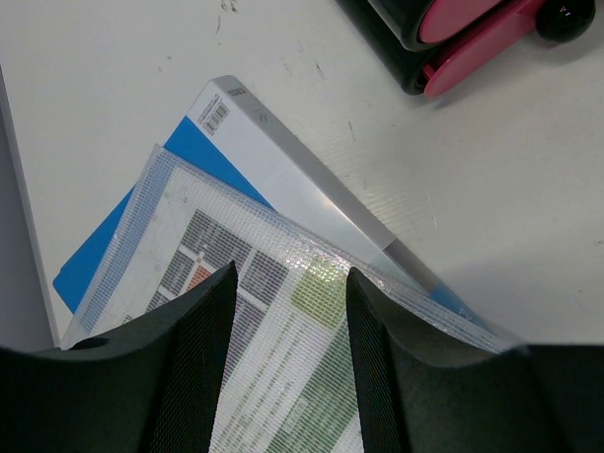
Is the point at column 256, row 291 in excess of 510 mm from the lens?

No

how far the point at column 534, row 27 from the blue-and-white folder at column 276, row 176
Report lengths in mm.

199 mm

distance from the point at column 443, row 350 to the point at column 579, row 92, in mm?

266 mm

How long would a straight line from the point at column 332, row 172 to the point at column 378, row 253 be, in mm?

72 mm

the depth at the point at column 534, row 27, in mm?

250 mm

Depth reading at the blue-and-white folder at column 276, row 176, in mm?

285 mm

